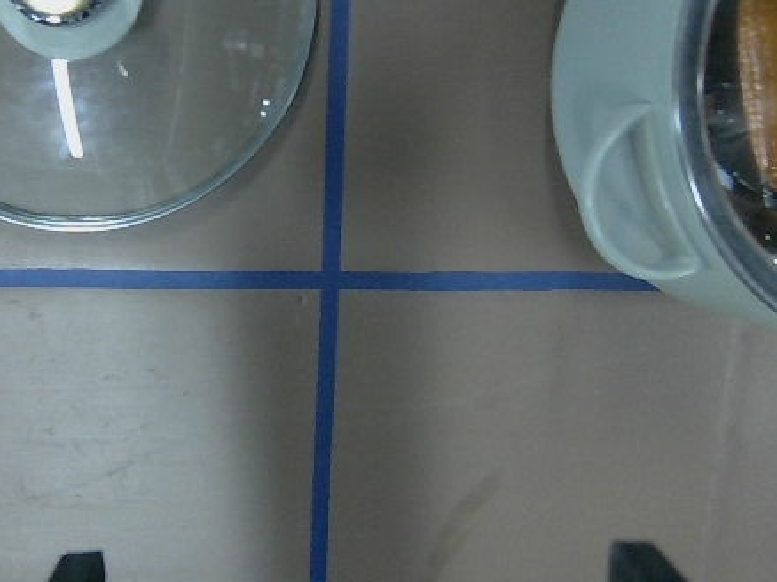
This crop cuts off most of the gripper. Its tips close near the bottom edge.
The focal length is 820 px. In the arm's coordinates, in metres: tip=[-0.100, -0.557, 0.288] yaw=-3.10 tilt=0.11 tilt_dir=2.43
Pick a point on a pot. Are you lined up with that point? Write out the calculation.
Pot: at (650, 132)
Where the gripper would land: (268, 284)
Error right in the image ≈ 0.143 m
Error up in the image ≈ 0.081 m
Image right, in the arm's axes = (cos(yaw), sin(yaw)) = (cos(-3.10), sin(-3.10)) = (-0.999, -0.042)
Image up, in the arm's axes = (-sin(yaw), cos(yaw)) = (0.042, -0.999)
Move = error right · image right + error up · image up = 0.143 · (-0.999, -0.042) + 0.081 · (0.042, -0.999) = (-0.139, -0.087) m
Target = tip + move = (-0.100, -0.557) + (-0.139, -0.087) = (-0.239, -0.644) m
Distance to move = √((-0.139)² + (-0.087)²) = 0.164 m
Lined up (within 0.02 m)? 0.164 ≥ 0.02, so no
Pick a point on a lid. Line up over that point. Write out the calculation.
Lid: at (71, 25)
Where the gripper would land: (268, 284)
Error right in the image ≈ -0.089 m
Error up in the image ≈ 0.130 m
Image right, in the arm's axes = (cos(yaw), sin(yaw)) = (cos(-3.10), sin(-3.10)) = (-0.999, -0.042)
Image up, in the arm's axes = (-sin(yaw), cos(yaw)) = (0.042, -0.999)
Move = error right · image right + error up · image up = -0.089 · (-0.999, -0.042) + 0.130 · (0.042, -0.999) = (0.094, -0.126) m
Target = tip + move = (-0.100, -0.557) + (0.094, -0.126) = (-0.006, -0.683) m
Distance to move = √(0.094² + (-0.126)²) = 0.157 m
Already lined up (within 0.02 m)? 0.157 ≥ 0.02, so no
